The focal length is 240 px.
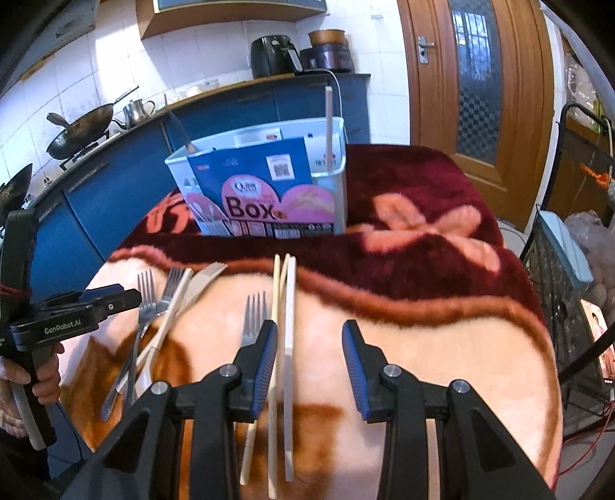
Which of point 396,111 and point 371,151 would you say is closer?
point 371,151

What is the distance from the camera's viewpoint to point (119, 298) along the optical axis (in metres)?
0.16

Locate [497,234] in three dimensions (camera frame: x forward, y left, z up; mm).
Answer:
(216, -230, 40)

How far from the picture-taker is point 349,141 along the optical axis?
49.66 inches

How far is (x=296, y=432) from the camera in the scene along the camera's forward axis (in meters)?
0.11

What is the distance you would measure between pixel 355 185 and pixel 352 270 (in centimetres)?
16.4

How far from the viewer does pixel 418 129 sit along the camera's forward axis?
1.14 metres

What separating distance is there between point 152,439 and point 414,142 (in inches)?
62.98

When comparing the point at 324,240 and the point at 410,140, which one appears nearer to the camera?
the point at 324,240

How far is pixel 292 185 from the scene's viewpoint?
0.20 m

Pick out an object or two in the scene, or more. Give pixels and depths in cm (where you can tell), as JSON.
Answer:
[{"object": "wire rack", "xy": [557, 307]}, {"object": "chopsticks", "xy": [288, 307], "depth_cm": 17.9}, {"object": "light blue utensil box", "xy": [268, 184], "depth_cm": 20.1}, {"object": "fork", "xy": [253, 319], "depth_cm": 17.6}]

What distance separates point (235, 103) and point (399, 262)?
84.2 centimetres

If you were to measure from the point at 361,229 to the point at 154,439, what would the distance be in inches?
10.32

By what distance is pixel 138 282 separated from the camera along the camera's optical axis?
231 mm

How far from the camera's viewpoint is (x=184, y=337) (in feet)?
0.57

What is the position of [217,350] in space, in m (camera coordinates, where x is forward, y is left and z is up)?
(0.162, 0.069, -0.063)

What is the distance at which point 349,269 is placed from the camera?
201mm

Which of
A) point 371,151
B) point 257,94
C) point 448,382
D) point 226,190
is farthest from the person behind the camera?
point 257,94
